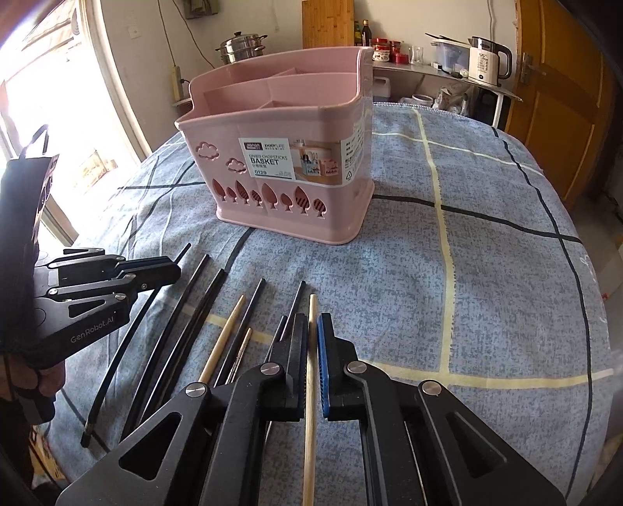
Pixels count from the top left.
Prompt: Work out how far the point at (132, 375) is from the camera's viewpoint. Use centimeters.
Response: roughly 13.4 centimeters

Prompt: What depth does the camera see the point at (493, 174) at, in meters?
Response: roughly 0.223 meters

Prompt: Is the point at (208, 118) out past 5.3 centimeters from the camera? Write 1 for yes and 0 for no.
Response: 1

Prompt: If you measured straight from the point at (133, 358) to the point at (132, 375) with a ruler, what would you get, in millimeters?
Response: roughly 15 millimeters

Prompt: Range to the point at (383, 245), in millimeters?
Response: roughly 178 millimeters

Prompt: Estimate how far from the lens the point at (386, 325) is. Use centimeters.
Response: roughly 14.0 centimeters

